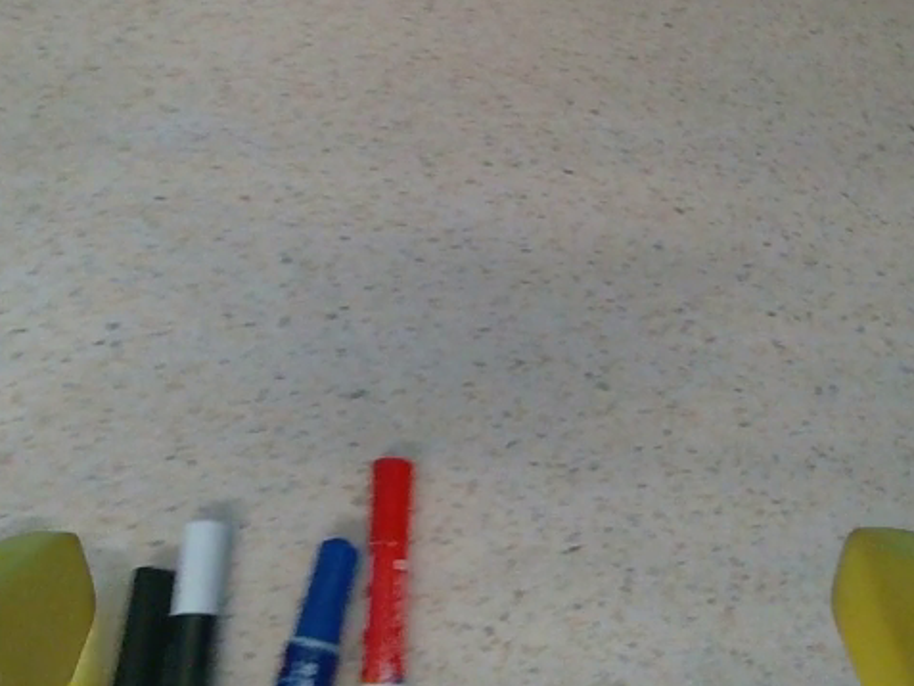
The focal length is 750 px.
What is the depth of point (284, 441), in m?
0.29
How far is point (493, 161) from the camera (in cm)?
37.6
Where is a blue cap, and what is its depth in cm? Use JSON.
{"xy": [324, 604], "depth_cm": 24.9}
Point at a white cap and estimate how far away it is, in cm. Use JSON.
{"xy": [205, 537], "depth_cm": 25.9}
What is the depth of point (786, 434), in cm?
30.8
